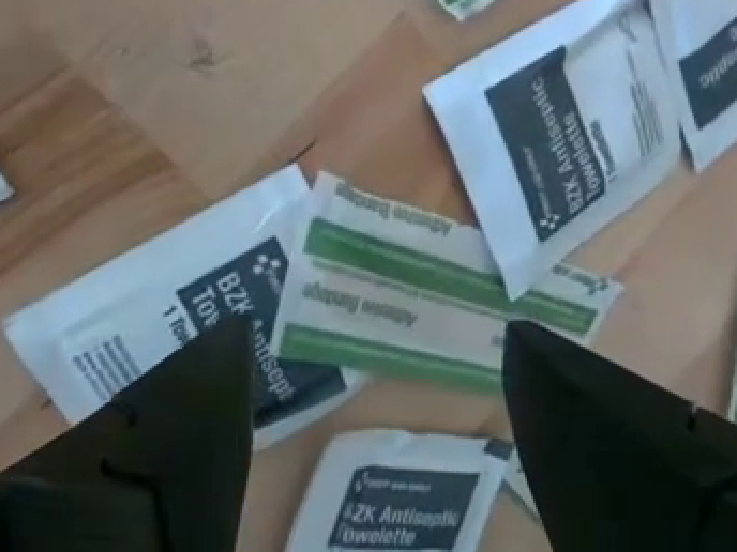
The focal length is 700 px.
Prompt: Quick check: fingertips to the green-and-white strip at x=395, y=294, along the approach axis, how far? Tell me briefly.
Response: It's 3.0 cm.

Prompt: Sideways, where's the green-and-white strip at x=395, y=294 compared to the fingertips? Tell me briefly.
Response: I'd say 0.4 cm to the right.

